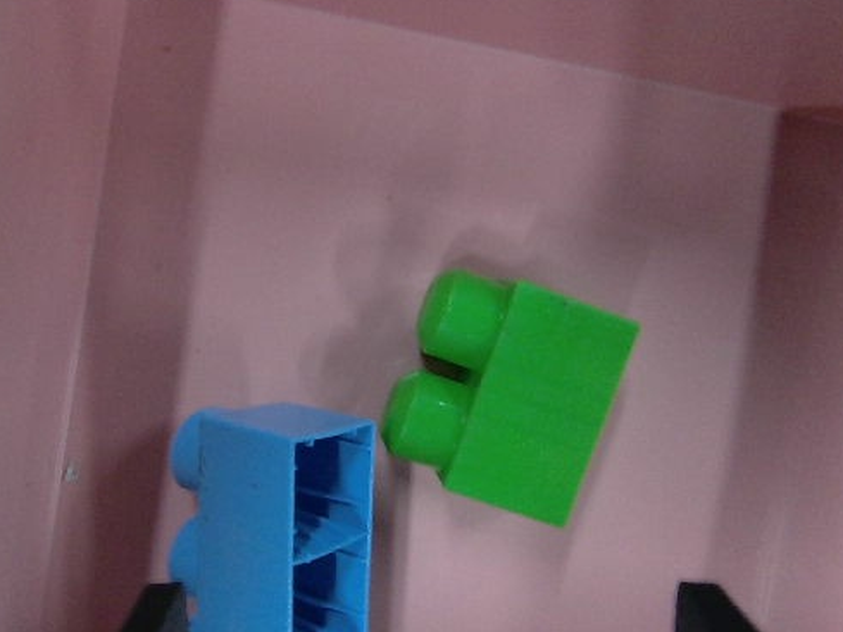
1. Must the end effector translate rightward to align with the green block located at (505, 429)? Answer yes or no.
yes
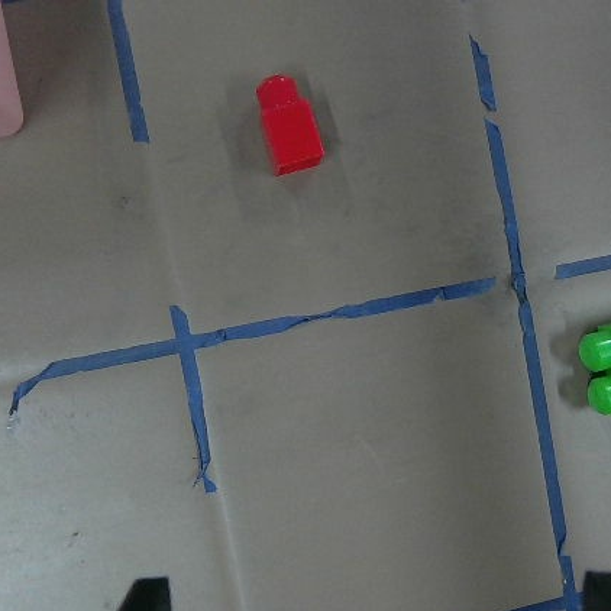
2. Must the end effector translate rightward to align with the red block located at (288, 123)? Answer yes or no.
no
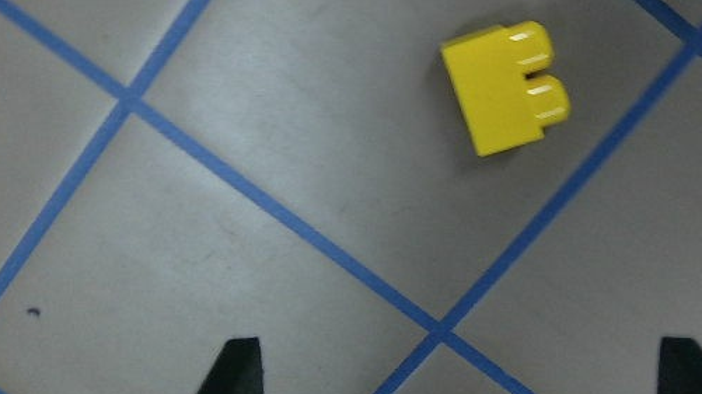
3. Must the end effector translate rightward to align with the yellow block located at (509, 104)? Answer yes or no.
yes
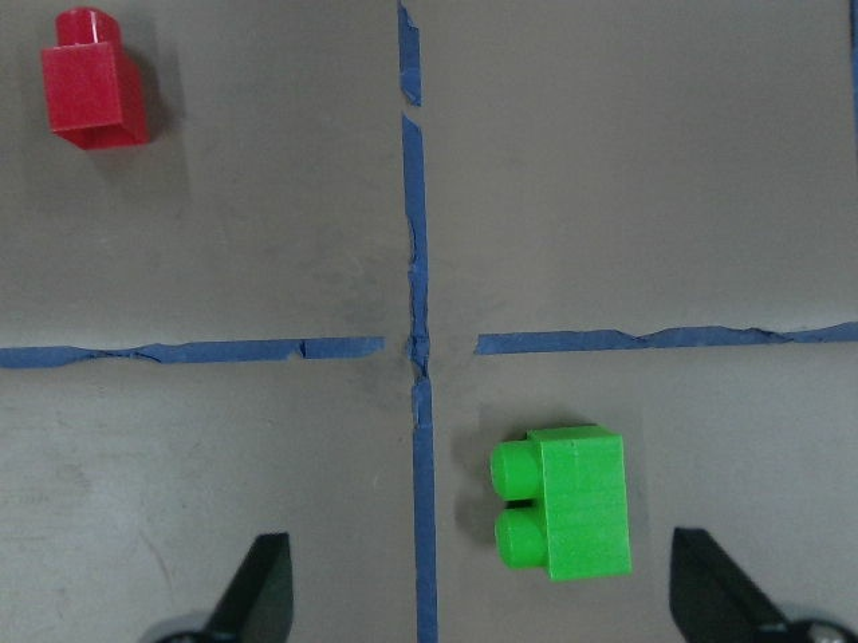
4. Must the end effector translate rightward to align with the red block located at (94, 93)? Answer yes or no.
no
